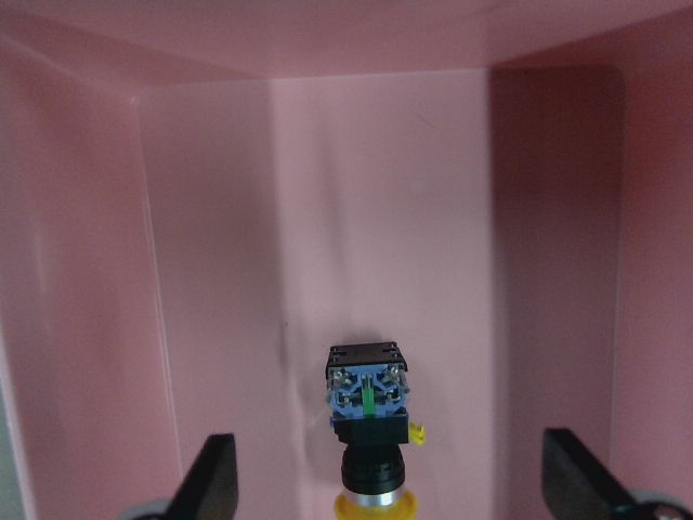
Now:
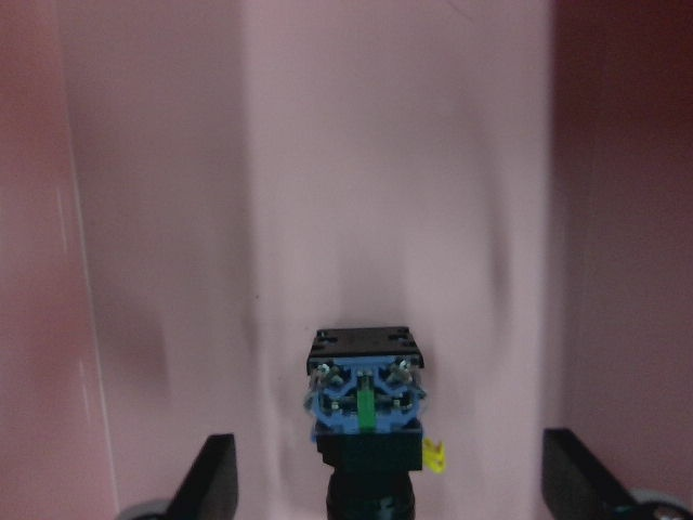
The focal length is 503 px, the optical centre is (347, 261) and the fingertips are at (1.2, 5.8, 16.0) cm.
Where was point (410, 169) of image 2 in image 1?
[394, 230]
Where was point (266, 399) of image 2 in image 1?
[294, 397]
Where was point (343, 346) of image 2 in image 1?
[351, 357]
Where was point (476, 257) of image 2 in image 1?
[444, 291]
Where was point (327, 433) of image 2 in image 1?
[341, 419]
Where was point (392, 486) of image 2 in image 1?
[388, 455]
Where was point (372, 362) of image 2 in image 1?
[372, 368]
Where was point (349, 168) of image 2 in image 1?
[350, 231]
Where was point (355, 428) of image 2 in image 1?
[361, 415]
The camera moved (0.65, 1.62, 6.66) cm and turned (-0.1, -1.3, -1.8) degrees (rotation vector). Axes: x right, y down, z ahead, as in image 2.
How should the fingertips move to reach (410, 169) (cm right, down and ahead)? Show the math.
Same point in image 1: (394, 230)
Lens distortion: small
With the camera's turn undone = (394, 230) rotated by (0.1, 1.3, 1.8) degrees = (407, 231)
Disparity in y = 231 - 169 = 62 px
Pixels from centre = 231 - 261 = -30 px
Depth = (focal length * move down - pixels from centre * move ahead) / disparity = (503 * 1.62 - (-30) * 6.66) / 62 = (814.86 - (-199.8)) / 62 = 1014.66 / 62 = 16.4 cm
Right of the camera = (x - centre x) * depth / focal length = (410 - 347) * 16.4 / 503 = 2.1 cm
Down from the camera = (y - centre y) * depth / focal length = (169 - 261) * 16.4 / 503 = -3.0 cm
Offset = (right, down, depth) - fingertips = (2.1, -3.0, 16.4) - (1.2, 5.8, 16.0) = (0.9, -8.8, 0.4) cm
Would the fingertips close on that exact spot? no
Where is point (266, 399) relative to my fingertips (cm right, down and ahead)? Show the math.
Same point in image 1: (294, 397)
Lens distortion: small
With the camera's turn undone = (294, 397) rotated by (0.1, 1.3, 1.8) degrees = (301, 394)
Disparity in x = 301 - 266 = 35 px
Pixels from centre = 301 - 347 = -46 px
Depth = (focal length * move right - pixels from centre * move ahead) / disparity = (503 * 0.65 - (-46) * 6.66) / 35 = (326.95 - (-306.36)) / 35 = 633.31 / 35 = 18.1 cm
Right of the camera = (x - centre x) * depth / focal length = (266 - 347) * 18.1 / 503 = -2.9 cm
Down from the camera = (y - centre y) * depth / focal length = (399 - 261) * 18.1 / 503 = 5.0 cm
Offset = (right, down, depth) - fingertips = (-2.9, 5.0, 18.1) - (1.2, 5.8, 16.0) = (-4.1, -0.8, 2.1) cm
Would the fingertips close on that exact spot? no
